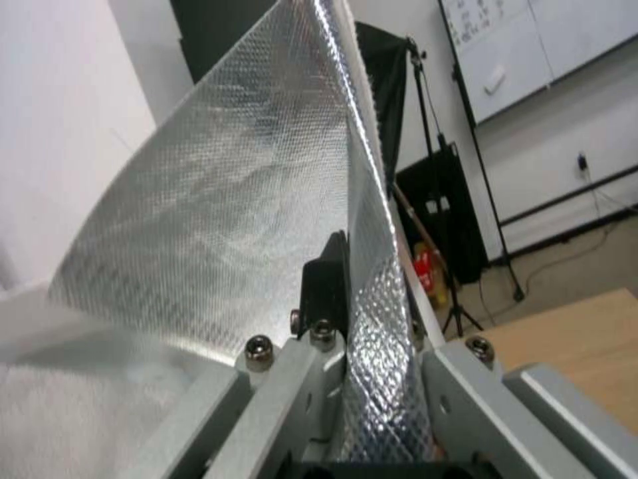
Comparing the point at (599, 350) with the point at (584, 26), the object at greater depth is the point at (584, 26).
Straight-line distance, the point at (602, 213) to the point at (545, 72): 0.97 meters.
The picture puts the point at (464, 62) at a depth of 2.08 meters.
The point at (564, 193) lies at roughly 2.35 meters from the camera.
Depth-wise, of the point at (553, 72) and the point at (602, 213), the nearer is the point at (553, 72).
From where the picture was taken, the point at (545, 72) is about 1.96 meters away.
